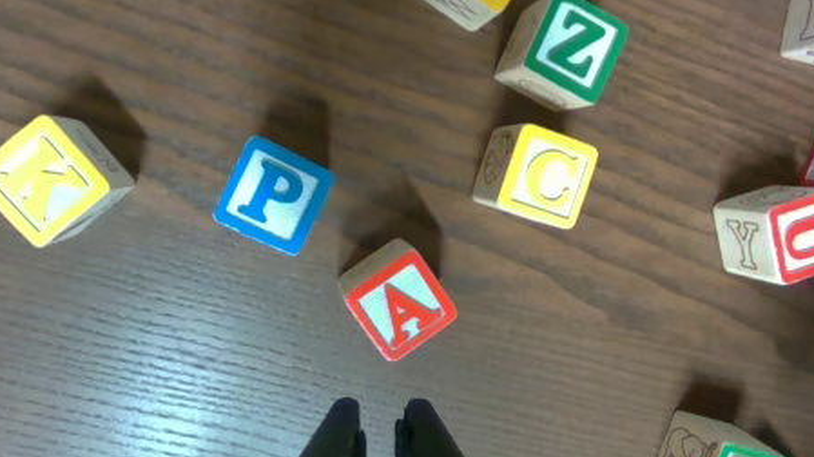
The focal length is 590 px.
the yellow cube @ (539, 165)_width - 4 cm
the yellow cube @ (539, 165) distance from lens - 20 cm
